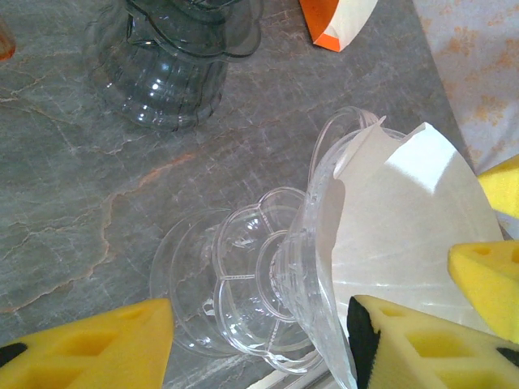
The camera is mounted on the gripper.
What distance along the pointing axis separates the jaws from the coffee filter located at (405, 219)? (Unit: centimeters) Answer: ~6.0cm
gripper to the coffee filter located at (405, 219): go left or go right? Answer: right
